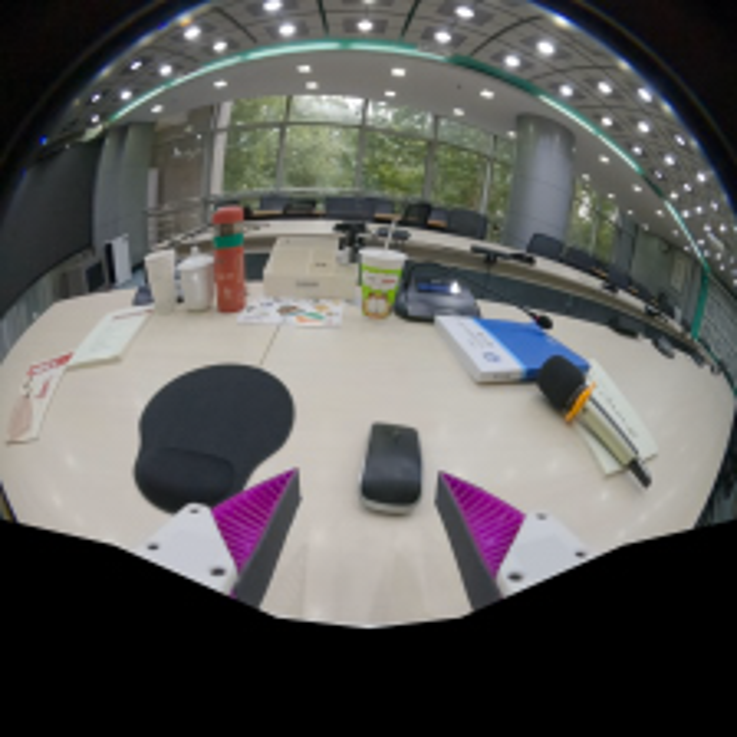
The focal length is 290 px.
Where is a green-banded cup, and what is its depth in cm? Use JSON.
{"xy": [386, 284], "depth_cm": 52.2}
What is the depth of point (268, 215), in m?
3.071
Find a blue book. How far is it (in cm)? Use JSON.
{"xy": [501, 347], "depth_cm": 48.8}
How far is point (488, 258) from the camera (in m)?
1.617
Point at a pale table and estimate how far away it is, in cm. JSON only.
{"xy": [347, 380], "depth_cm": 40.4}
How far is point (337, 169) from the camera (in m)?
4.122
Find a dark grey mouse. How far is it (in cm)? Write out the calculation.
Pixel: (393, 468)
Opposite edges: (365, 466), (418, 472)
Size in pixels = sqrt((418 - 365)**2 + (472 - 466)**2) = 53 px
Physical size ~ 4.9 cm
Depth = focal length * physical size / size in pixels = 290 * 4.9 / 53 = 26.8 cm
